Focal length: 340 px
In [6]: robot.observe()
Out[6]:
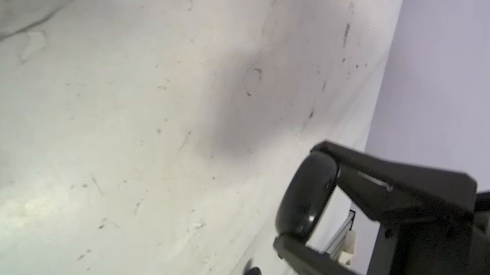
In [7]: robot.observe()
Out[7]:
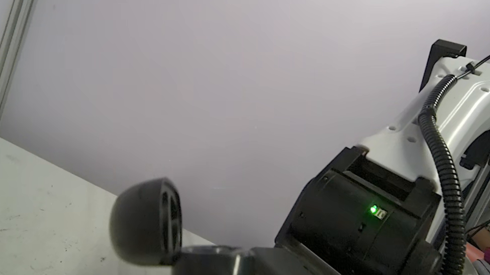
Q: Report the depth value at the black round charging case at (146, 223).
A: 0.086 meters
